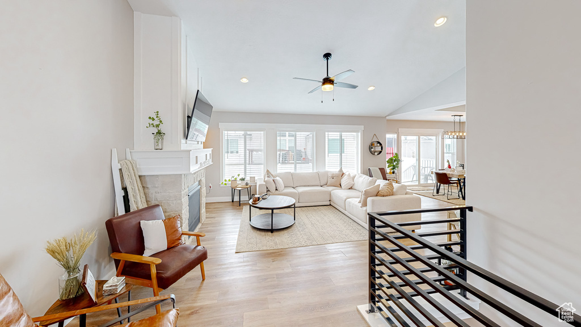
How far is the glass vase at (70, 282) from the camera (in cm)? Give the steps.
Endpoints: (67, 270), (67, 299)
Physical size: about 19.4 cm
Apparent size = 299 - 270 = 29 px
Focal length: about 220 px
Distance = focal length * physical size / apparent size = 220 * 19.4 / 29 = 147.2 cm
